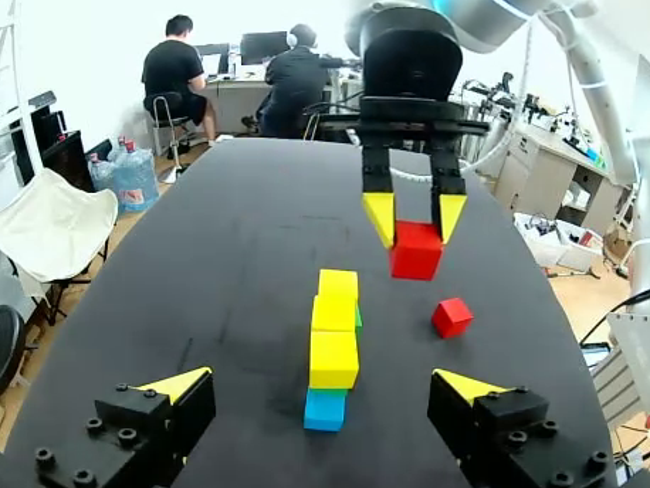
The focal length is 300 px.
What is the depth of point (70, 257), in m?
0.920
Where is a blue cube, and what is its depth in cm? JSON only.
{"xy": [324, 413], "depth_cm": 21.0}
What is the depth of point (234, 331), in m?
0.298
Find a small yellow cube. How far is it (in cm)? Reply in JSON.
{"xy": [332, 311], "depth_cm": 21.4}
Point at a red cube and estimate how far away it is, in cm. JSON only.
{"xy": [453, 315], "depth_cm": 29.0}
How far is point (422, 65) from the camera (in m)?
0.156
